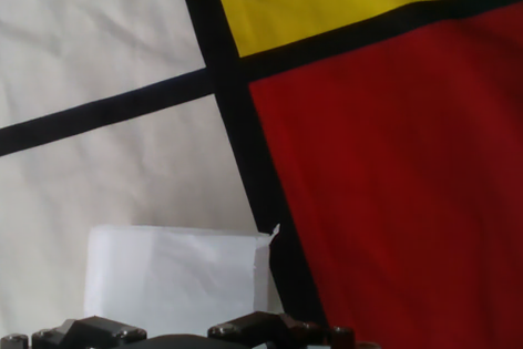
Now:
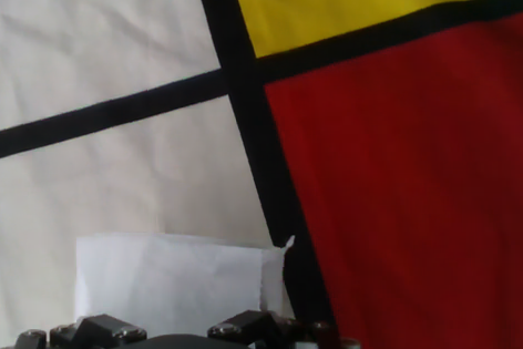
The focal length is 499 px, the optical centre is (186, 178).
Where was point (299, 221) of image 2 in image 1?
[285, 213]
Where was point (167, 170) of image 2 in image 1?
[156, 166]
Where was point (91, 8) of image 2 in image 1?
[79, 11]
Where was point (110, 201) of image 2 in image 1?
[100, 198]
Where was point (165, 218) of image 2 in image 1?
[155, 214]
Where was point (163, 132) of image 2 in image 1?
[151, 130]
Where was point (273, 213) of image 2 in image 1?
[259, 206]
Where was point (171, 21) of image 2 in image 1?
[157, 23]
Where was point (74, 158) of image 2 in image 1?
[65, 157]
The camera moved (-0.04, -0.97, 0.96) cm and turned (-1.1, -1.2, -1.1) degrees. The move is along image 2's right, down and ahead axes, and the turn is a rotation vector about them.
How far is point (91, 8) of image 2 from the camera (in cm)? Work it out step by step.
Same point in image 1: (79, 11)
Lens distortion: small
Without the rotation = (79, 11) rotated by (1.1, 1.2, 1.1) degrees = (93, -1)
Shift in y = -1 - 8 = -9 px, too small to triangulate
Depth ≈ 36.8 cm
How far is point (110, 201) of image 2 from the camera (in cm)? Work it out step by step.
Same point in image 1: (100, 198)
Lens distortion: small
Without the rotation = (100, 198) rotated by (1.1, 1.2, 1.1) degrees = (110, 187)
Shift in y = 187 - 201 = -14 px
Pixels from centre = 187 - 178 = 9 px
Depth = (focal length * move down - pixels from centre * move ahead) / shift = (499 * (-0.97) - 9 * 0.96) / (-14) = (-484.03 - 8.64) / (-14) = -492.67 / (-14) = 35.2 cm
